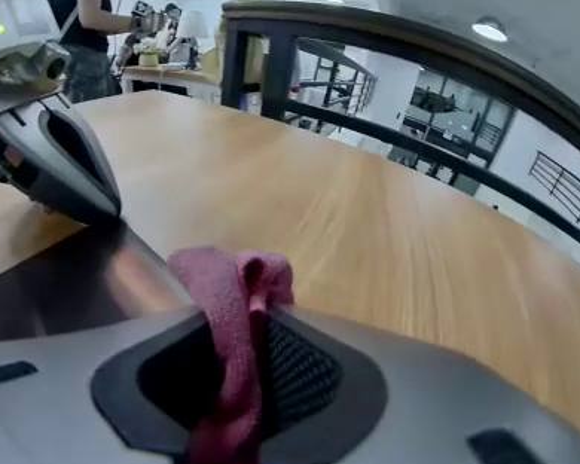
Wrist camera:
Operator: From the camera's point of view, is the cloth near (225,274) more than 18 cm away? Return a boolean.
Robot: False
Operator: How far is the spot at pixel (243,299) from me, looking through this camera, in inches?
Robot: 3.7 in.
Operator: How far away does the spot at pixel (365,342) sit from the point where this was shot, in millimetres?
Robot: 75 mm.
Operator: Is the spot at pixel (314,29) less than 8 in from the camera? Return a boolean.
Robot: False
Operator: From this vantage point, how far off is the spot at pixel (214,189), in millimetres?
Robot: 205 mm.
